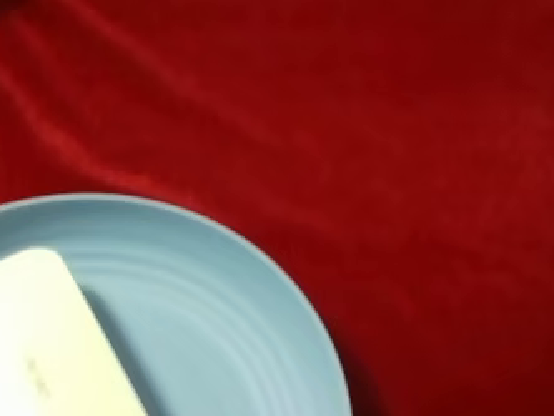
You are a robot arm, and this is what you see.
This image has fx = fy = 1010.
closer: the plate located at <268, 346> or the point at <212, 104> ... plate located at <268, 346>
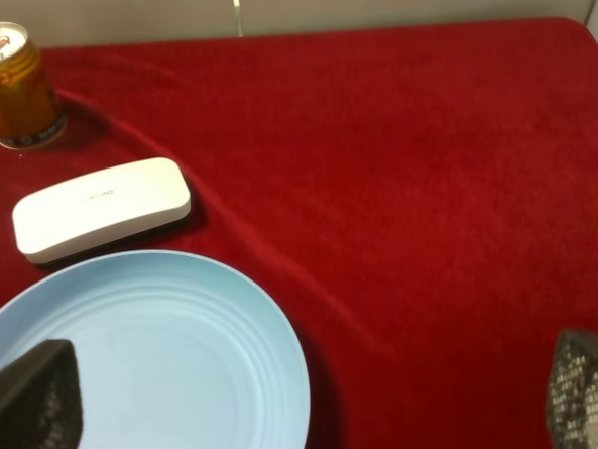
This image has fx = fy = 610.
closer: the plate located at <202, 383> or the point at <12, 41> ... plate located at <202, 383>
